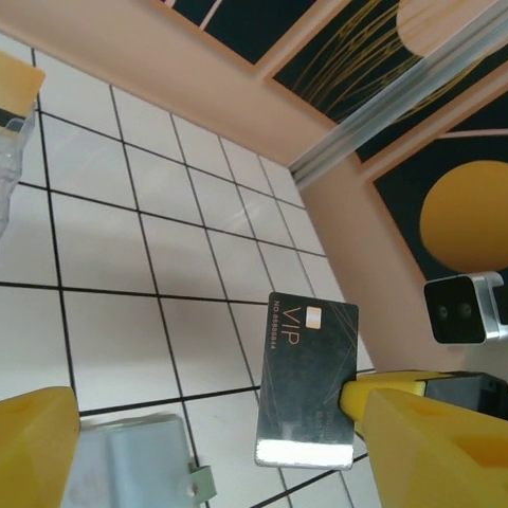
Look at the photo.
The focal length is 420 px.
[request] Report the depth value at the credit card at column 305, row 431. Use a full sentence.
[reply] The credit card at column 305, row 431 lies at roughly 209 mm from the camera.
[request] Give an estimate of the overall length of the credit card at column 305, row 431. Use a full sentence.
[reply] Measured end to end, the credit card at column 305, row 431 is approximately 84 mm.
